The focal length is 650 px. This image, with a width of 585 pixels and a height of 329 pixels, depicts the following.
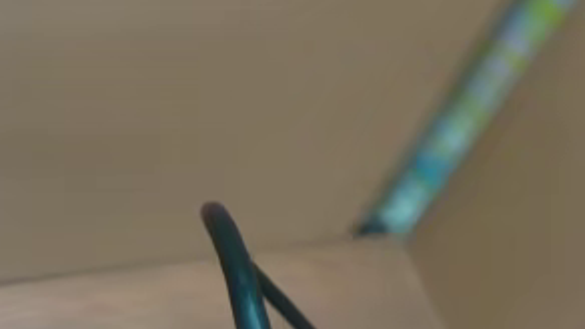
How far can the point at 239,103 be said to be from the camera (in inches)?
21.85

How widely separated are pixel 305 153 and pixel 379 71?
11.4cm

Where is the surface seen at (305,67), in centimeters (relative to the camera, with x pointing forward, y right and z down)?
(54.9, 1.1, -8.3)

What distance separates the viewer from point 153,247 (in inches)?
26.54

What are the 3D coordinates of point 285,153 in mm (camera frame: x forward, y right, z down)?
(634, -7, -11)

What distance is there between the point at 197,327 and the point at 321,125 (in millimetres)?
244

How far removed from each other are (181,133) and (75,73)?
116 millimetres

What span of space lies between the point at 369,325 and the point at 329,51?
13.12 inches

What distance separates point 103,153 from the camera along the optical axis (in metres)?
0.545

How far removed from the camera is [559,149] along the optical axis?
592mm

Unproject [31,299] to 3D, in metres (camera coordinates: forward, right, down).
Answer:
(0.641, -0.258, 0.133)

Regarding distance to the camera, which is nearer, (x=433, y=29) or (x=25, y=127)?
(x=25, y=127)

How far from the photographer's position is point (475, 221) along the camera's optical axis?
0.706 metres

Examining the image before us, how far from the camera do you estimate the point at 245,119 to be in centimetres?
57.3

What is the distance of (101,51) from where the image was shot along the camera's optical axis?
46.3 cm

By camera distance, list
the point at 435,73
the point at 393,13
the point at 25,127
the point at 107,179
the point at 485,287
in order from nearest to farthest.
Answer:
the point at 25,127 < the point at 393,13 < the point at 107,179 < the point at 435,73 < the point at 485,287

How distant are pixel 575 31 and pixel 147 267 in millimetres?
480

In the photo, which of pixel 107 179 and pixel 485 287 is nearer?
pixel 107 179

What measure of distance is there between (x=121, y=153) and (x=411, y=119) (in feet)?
0.958

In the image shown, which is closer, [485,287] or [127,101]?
[127,101]

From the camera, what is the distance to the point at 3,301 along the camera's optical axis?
63.1 cm

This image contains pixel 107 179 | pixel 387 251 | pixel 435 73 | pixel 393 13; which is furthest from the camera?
pixel 387 251

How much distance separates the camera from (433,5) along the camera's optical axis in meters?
0.544
